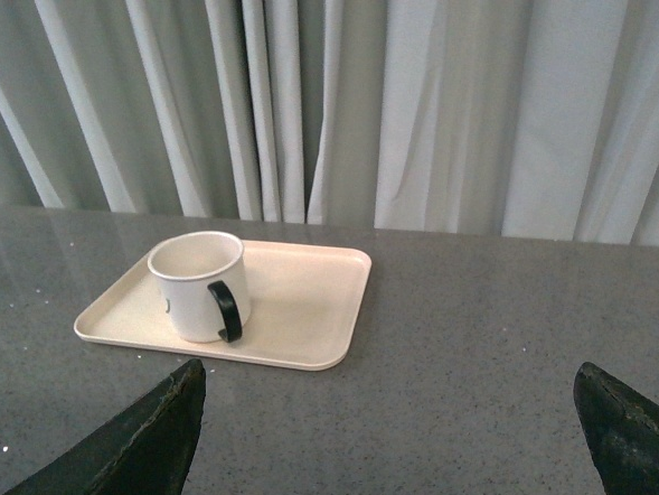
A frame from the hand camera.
<question>Say how far the tool tip is from the mug.</question>
<answer>0.347 metres.</answer>
